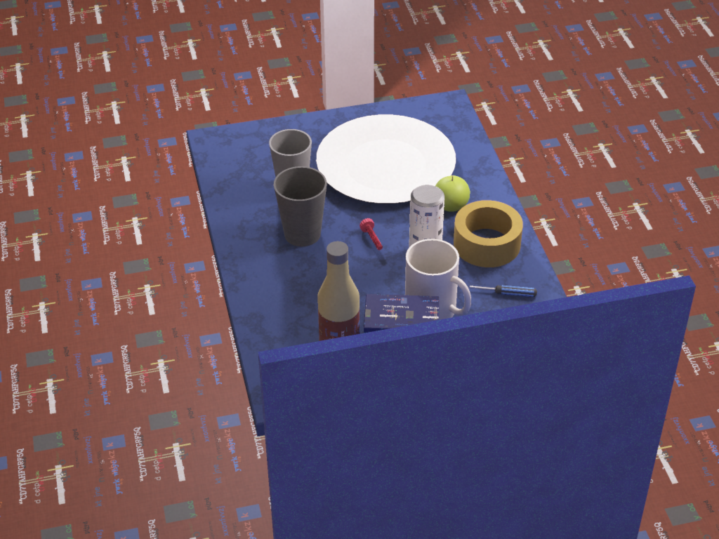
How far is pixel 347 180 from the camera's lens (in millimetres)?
2347

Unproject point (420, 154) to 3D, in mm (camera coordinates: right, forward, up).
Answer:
(107, 2402, 202)

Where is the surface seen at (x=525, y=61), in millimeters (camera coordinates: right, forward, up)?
(471, 3865, 590)

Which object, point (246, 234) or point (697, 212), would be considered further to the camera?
point (697, 212)

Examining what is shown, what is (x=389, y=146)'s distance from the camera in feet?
7.939

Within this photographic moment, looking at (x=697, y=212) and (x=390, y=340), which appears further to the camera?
(x=697, y=212)

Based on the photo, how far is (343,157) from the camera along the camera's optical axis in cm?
239.5

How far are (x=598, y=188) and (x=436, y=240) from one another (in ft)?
4.825

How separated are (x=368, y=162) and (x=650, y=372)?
30.72 inches

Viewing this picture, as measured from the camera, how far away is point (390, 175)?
7.747 ft

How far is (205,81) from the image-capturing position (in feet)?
12.484

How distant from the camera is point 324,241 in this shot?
7.376 feet

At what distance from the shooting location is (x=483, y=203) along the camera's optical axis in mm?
2240

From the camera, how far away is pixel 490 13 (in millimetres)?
4040

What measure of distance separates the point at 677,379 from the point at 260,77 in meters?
1.492

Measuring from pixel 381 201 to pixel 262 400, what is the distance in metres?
0.714

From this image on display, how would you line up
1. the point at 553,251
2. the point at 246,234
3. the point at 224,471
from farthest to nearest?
the point at 553,251
the point at 224,471
the point at 246,234
